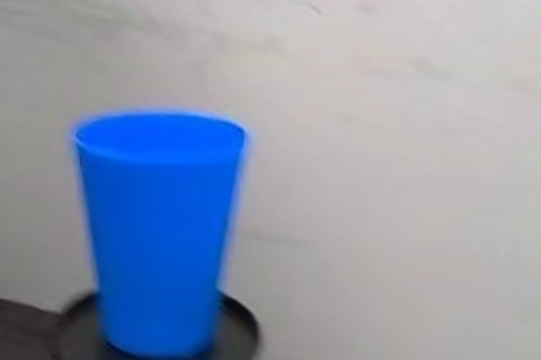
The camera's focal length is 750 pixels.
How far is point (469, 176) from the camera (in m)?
0.650
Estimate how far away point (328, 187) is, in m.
0.708
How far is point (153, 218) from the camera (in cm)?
25.0
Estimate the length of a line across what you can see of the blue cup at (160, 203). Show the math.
Real span ≈ 9.5 cm
Opposite edges: (160, 113), (160, 359)
Span in the image = 359 - 113 = 246 px
